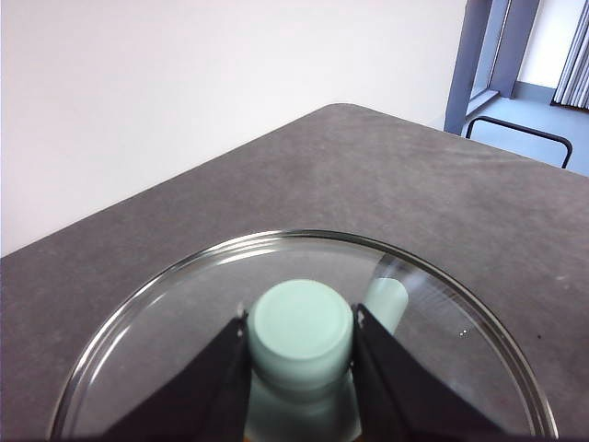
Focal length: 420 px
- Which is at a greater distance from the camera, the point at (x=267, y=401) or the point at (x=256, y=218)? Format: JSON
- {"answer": "point at (x=256, y=218)"}
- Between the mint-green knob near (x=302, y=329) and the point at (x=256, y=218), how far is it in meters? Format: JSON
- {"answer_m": 0.467}
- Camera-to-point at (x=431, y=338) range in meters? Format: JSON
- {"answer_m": 0.281}
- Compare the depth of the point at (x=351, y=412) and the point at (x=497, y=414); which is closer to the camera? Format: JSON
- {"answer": "point at (x=351, y=412)"}
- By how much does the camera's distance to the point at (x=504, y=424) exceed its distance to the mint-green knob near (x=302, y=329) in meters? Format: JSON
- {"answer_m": 0.111}
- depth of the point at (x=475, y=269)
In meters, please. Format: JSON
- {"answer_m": 0.497}
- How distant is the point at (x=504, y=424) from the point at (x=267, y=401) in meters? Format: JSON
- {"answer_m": 0.169}
